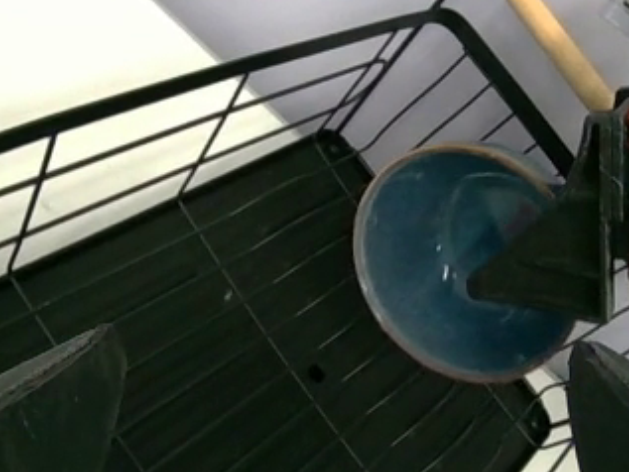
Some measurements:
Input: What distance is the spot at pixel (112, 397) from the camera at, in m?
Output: 0.145 m
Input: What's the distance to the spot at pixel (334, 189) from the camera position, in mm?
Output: 599 mm
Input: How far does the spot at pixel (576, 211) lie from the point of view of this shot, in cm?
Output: 36.8 cm
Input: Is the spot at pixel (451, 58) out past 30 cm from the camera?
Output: yes
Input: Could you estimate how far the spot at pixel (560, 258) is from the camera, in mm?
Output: 379 mm
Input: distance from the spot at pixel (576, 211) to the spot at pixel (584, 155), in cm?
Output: 3.0 cm
